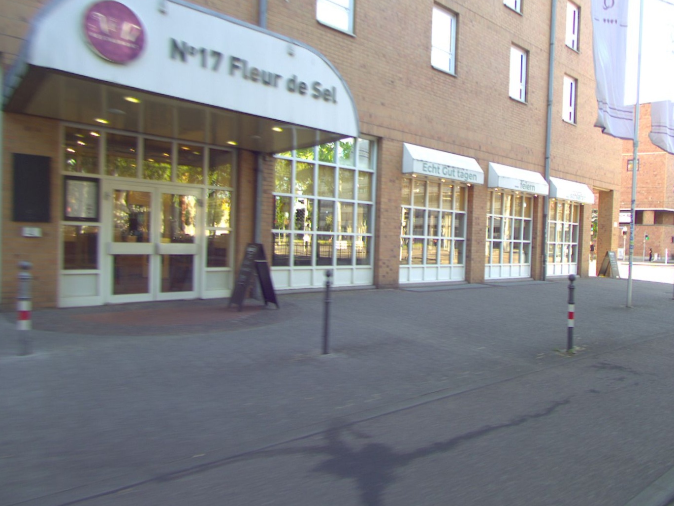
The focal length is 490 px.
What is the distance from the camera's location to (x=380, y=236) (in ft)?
40.7

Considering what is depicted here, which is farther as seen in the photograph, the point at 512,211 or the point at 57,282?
the point at 512,211

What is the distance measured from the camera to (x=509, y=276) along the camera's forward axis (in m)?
16.4

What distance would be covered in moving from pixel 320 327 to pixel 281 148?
447 centimetres

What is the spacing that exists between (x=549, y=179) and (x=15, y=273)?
16048mm

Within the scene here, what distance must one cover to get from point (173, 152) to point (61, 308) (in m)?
4.26

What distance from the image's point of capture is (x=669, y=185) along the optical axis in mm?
60706

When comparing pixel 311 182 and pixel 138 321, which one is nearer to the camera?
pixel 138 321

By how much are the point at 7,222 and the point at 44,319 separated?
61.1 inches

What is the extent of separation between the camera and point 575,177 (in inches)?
743

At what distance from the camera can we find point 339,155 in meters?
11.9

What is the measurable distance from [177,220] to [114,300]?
10.1ft

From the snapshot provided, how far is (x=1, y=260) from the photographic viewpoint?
7.74m

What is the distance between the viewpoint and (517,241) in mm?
17736

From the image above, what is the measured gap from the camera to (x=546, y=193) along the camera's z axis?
56.4 feet

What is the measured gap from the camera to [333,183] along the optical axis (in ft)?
38.8

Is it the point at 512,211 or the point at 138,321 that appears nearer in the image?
the point at 138,321

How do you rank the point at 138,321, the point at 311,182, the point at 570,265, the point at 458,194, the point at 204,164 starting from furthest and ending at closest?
the point at 570,265 > the point at 458,194 > the point at 311,182 > the point at 204,164 > the point at 138,321

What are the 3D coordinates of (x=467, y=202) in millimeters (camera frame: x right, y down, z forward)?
(4047, -1498, 14886)

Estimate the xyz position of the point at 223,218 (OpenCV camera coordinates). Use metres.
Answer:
(-2.53, -0.76, 11.18)

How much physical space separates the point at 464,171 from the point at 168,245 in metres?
8.34

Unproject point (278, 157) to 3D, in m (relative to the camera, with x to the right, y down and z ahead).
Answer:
(-1.28, -2.02, 10.91)

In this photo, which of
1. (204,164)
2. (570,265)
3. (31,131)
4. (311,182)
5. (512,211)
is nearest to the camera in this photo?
(31,131)
